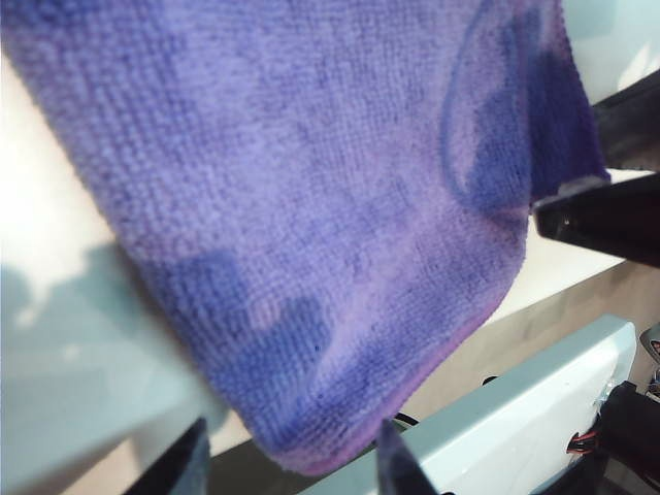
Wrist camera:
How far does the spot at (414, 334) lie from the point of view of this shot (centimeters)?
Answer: 14.2 cm
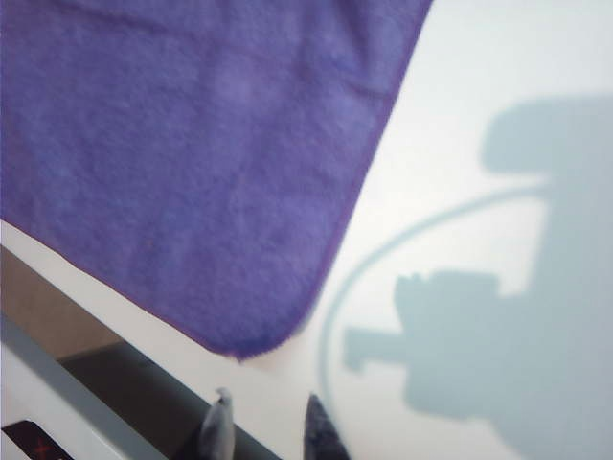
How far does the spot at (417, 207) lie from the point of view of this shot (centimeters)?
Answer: 19.1 cm
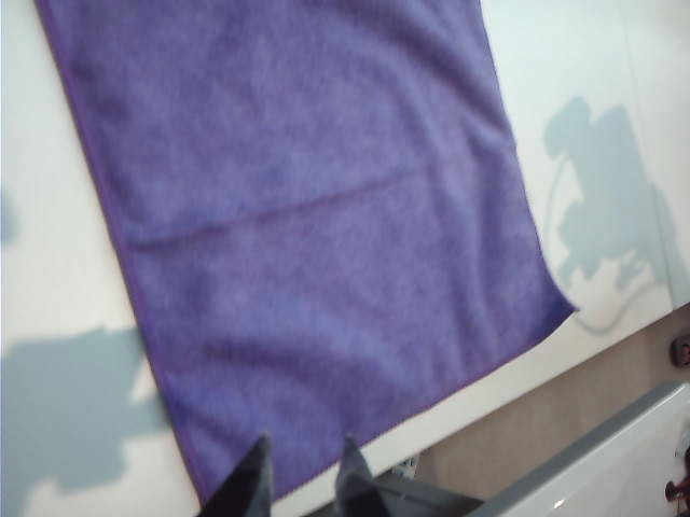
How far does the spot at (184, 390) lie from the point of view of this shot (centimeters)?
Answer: 23.2 cm
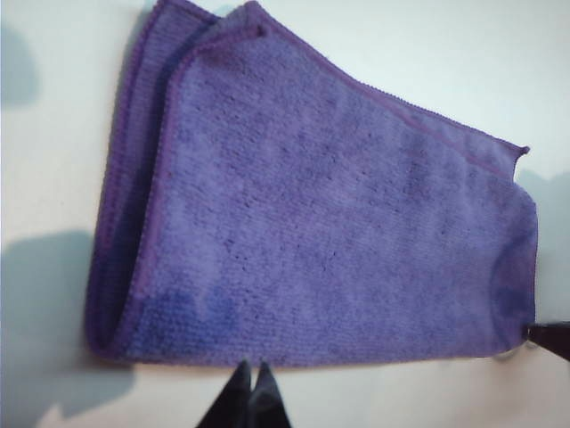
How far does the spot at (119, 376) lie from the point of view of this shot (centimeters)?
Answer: 15.4 cm
